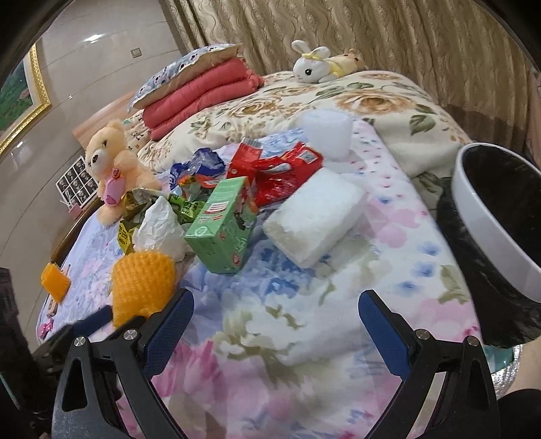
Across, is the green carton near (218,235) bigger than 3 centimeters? yep
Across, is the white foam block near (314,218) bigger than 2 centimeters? yep
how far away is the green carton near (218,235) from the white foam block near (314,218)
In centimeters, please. about 7.2 centimeters
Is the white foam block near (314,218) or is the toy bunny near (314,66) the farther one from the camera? the toy bunny
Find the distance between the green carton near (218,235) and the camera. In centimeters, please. about 15.2 centimeters
